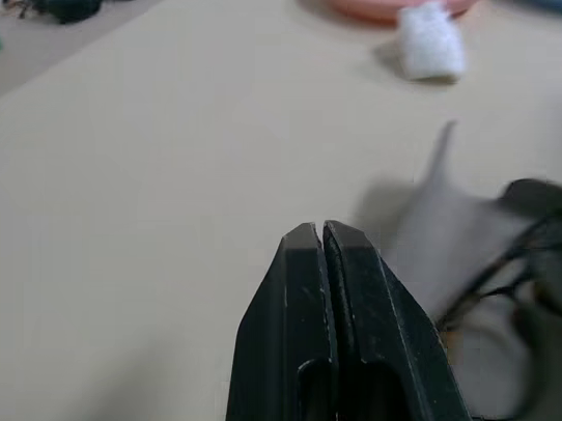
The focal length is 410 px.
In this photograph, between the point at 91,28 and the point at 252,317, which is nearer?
the point at 252,317

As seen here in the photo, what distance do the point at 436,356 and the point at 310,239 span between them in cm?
3.2

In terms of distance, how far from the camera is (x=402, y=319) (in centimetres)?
6.6

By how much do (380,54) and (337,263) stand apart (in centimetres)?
31.4

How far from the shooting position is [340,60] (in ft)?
1.126

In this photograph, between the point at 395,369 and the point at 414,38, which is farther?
the point at 414,38

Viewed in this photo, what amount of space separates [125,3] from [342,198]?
40.2cm

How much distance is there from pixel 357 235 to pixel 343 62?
0.289m

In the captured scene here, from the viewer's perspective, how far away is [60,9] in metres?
0.445

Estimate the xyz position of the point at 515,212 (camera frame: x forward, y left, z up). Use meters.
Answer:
(0.207, -0.118, -0.001)

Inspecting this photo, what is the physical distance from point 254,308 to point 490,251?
0.534ft

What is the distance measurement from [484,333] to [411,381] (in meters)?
0.138

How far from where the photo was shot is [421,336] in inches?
2.51

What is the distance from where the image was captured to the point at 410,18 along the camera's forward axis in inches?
12.58

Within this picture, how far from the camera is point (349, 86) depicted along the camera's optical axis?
315mm

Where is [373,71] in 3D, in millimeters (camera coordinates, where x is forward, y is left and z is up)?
(328, -74, 112)

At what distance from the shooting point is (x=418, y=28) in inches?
12.47

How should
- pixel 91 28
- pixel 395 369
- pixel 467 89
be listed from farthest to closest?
pixel 91 28 → pixel 467 89 → pixel 395 369

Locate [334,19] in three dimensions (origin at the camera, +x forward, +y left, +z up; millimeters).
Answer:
(397, -52, 187)

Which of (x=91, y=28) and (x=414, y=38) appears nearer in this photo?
(x=414, y=38)

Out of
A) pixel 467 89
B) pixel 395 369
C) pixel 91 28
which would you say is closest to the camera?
pixel 395 369

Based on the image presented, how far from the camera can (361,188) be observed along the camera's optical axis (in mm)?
230

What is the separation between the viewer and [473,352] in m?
0.169
